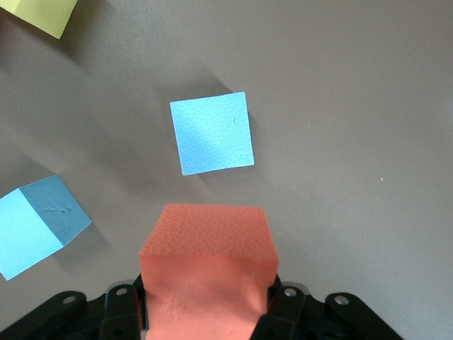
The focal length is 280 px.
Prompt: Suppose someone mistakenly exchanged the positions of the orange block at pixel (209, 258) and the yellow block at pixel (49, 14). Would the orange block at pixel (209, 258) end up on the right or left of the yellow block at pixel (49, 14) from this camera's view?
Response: left

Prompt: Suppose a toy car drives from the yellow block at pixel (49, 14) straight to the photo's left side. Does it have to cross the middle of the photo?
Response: no

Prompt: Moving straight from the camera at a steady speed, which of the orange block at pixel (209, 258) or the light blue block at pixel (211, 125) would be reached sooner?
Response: the orange block

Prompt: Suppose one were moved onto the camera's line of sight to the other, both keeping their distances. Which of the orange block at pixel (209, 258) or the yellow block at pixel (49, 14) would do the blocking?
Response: the orange block

